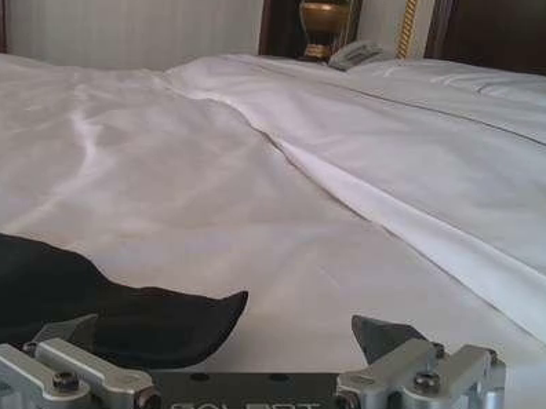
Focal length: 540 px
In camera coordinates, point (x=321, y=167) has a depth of 55 cm.
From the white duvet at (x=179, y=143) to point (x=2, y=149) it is 19 cm.
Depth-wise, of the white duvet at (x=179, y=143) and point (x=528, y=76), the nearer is the white duvet at (x=179, y=143).
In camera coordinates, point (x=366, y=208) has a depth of 47 cm.
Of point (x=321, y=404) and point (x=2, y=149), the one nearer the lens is point (x=321, y=404).
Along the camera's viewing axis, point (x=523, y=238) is 36 cm out.
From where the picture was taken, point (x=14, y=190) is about 43 cm away.
